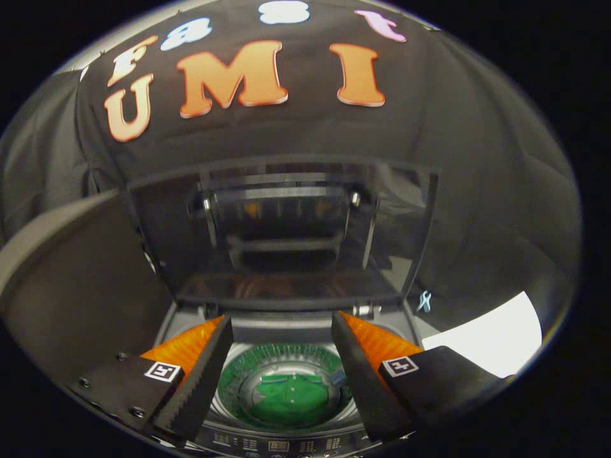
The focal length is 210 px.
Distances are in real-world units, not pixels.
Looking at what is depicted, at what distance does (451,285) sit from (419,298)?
200mm

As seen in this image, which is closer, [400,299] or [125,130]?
[400,299]

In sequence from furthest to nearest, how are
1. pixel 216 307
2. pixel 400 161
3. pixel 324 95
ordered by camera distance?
pixel 400 161 → pixel 324 95 → pixel 216 307

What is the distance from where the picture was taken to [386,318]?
0.256 m

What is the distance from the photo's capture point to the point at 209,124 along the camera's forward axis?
22.75 inches

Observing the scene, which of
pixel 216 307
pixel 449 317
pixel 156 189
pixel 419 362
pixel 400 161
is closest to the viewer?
pixel 419 362

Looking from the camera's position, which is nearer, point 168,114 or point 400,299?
point 400,299

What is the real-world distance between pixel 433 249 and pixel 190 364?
0.999m

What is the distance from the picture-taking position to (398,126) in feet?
1.914

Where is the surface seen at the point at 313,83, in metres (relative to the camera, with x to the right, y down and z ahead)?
(0.045, -0.537, 0.512)

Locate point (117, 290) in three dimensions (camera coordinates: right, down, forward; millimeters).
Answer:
(-270, 101, 196)

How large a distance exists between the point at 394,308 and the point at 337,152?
22.26 inches

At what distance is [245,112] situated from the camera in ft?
1.849

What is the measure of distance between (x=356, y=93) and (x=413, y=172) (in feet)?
1.766

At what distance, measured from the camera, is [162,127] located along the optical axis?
0.564 metres

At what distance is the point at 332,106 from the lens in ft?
1.827

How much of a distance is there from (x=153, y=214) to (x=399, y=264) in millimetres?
330

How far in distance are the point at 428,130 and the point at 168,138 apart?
3.144 ft

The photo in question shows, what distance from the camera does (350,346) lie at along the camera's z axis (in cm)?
10.1

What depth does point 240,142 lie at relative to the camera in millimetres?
623

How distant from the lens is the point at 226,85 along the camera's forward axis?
19.65 inches

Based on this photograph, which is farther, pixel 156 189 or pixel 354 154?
pixel 354 154

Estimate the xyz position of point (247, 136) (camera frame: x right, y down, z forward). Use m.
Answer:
(-0.181, -0.356, 0.611)
